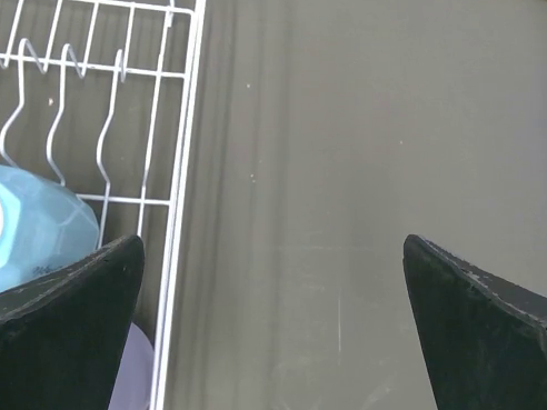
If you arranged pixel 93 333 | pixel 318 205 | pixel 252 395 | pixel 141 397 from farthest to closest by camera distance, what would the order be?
1. pixel 318 205
2. pixel 252 395
3. pixel 141 397
4. pixel 93 333

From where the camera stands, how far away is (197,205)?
36.3 cm

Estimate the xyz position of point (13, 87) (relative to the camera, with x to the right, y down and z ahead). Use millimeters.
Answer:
(-216, -98, 359)

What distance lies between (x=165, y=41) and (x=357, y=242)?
0.242 metres

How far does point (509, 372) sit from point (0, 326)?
9.2 centimetres

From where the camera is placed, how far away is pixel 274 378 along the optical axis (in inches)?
13.64

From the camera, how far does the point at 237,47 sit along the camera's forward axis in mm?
392

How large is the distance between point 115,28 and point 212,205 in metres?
0.179

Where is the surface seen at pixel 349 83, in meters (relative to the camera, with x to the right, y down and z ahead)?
(0.071, -0.113, 0.399)

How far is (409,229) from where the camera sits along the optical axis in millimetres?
381

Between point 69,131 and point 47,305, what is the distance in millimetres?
307

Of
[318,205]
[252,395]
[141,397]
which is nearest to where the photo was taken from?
[141,397]

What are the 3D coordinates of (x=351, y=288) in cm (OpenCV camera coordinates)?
(6.6, 6.9, 36.6)

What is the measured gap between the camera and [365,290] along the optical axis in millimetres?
367

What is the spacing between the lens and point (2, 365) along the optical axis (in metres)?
0.075

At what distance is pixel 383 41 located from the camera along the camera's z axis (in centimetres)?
41.2

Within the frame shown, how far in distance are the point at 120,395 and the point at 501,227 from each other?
1.109 feet

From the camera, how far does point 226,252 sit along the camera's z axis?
0.359m

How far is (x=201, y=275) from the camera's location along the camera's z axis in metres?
0.353

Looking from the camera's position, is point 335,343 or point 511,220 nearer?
point 335,343

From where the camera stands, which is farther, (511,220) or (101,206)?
(511,220)

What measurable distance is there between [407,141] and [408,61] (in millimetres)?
82
